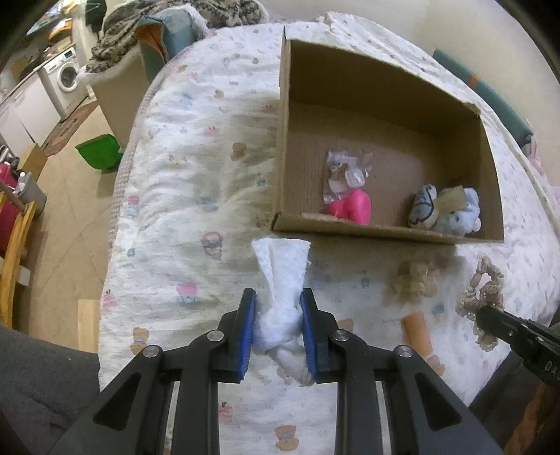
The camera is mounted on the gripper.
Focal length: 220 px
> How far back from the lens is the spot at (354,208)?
7.7 inches
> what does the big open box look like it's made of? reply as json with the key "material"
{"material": "cardboard"}
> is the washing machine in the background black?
no, it's white.
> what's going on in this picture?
black robot grippers are over a table with a patterned white cover, where an open box holds a few small items and others lie around it, with a room and tiled floor behind.
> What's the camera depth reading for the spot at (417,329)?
6.9 inches
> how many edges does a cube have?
twelve edges
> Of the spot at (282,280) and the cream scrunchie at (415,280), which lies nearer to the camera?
The spot at (282,280)
